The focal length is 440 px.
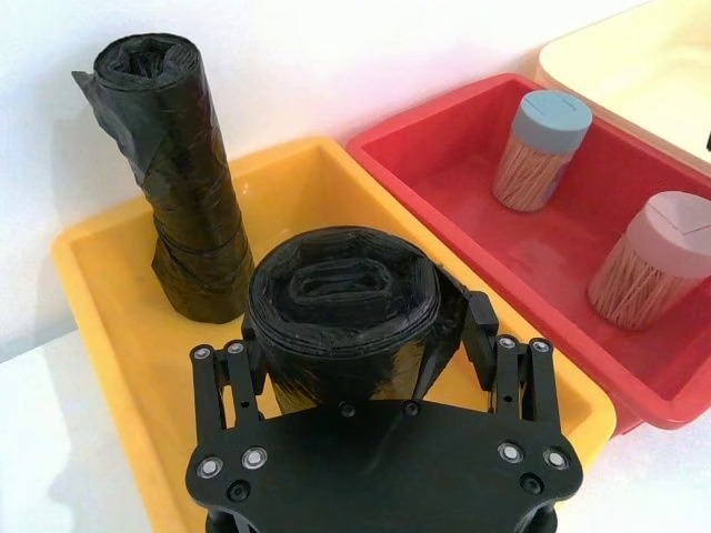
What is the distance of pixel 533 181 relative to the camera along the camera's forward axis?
330 millimetres

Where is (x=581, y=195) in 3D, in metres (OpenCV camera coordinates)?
(0.180, -0.057, 0.345)

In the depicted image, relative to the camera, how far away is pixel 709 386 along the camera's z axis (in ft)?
0.624

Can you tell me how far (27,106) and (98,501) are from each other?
0.631ft

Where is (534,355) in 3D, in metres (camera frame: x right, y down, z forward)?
(0.059, 0.029, 0.143)

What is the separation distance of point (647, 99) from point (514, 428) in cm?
52.9

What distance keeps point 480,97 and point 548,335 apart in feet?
0.716

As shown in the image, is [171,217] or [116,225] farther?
[116,225]

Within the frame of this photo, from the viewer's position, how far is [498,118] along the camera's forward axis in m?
0.374

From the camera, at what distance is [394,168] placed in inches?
13.23

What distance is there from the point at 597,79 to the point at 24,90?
0.510 metres

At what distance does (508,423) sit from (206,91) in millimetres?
172

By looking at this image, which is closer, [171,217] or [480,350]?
[480,350]

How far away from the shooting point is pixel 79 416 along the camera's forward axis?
24.3 cm

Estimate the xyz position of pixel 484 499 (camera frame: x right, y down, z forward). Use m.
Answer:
(0.028, 0.049, 0.092)

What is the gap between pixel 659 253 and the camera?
0.785 feet

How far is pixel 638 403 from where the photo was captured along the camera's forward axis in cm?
17.9

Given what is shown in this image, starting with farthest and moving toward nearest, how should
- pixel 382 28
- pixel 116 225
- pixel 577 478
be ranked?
pixel 382 28
pixel 116 225
pixel 577 478

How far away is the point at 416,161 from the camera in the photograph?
0.348 m

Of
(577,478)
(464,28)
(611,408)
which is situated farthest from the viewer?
(464,28)

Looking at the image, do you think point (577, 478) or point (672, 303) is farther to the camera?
point (672, 303)

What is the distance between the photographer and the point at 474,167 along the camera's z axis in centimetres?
39.1

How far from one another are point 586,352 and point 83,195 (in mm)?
263
